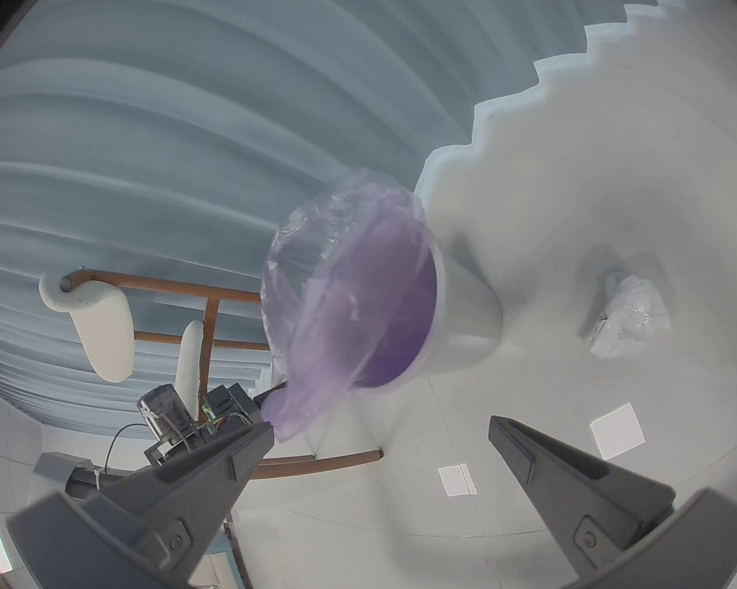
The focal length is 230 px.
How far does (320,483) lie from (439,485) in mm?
542

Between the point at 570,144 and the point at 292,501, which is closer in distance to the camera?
the point at 570,144

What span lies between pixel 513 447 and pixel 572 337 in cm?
31.9

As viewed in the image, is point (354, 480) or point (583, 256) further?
point (354, 480)

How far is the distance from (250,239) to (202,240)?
0.409 ft

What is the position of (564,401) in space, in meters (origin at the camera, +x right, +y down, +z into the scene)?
(0.286, 0.153, 0.251)

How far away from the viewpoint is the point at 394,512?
42.9cm

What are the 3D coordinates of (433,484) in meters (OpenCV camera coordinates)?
(0.130, 0.390, 0.380)

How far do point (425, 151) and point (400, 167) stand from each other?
0.10 metres

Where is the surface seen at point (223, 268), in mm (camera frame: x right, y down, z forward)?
(-365, -68, 542)

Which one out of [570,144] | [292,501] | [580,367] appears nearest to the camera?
[580,367]

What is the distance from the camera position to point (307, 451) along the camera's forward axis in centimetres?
78.8

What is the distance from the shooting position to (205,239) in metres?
0.51

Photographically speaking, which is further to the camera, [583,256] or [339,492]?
[339,492]

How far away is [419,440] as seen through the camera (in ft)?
1.43

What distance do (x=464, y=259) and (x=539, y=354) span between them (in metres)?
0.23

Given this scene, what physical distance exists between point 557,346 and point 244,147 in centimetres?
68.5

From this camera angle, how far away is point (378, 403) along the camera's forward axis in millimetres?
554

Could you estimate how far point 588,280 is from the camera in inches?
10.50

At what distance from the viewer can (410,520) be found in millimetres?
390

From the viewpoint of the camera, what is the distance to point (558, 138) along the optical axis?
1.076 ft

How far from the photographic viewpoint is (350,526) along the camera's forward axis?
52.7cm

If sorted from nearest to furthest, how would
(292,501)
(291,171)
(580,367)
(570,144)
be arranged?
(580,367), (570,144), (291,171), (292,501)
